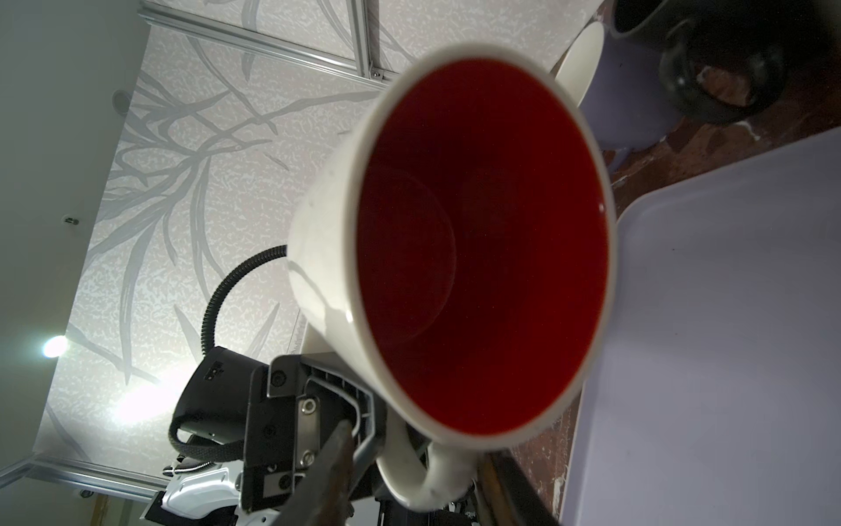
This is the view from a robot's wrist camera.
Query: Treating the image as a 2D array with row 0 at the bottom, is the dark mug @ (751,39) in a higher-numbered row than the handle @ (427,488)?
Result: yes
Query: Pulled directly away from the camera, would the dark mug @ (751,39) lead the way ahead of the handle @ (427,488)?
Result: yes
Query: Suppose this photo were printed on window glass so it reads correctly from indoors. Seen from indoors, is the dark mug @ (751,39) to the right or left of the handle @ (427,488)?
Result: right
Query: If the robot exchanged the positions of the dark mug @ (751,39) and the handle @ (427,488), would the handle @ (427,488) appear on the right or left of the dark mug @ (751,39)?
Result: right
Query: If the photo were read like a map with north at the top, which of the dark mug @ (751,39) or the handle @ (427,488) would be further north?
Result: the dark mug
